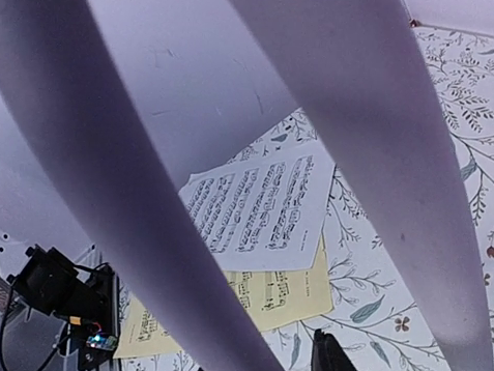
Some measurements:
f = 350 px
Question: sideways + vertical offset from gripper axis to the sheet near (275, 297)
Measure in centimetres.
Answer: It's 0.6 cm right and 17.7 cm down in the gripper's frame.

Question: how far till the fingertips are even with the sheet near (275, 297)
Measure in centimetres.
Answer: Estimated 19.2 cm.

